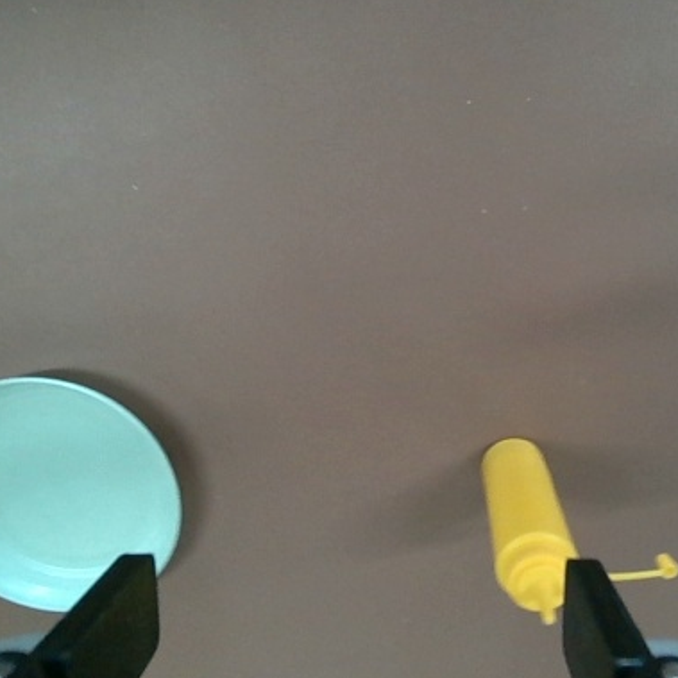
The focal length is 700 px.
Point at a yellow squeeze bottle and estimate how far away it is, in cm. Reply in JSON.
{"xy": [535, 546], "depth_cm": 40.1}
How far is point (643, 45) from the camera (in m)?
0.459
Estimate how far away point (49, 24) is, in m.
0.457
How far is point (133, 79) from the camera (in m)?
0.466
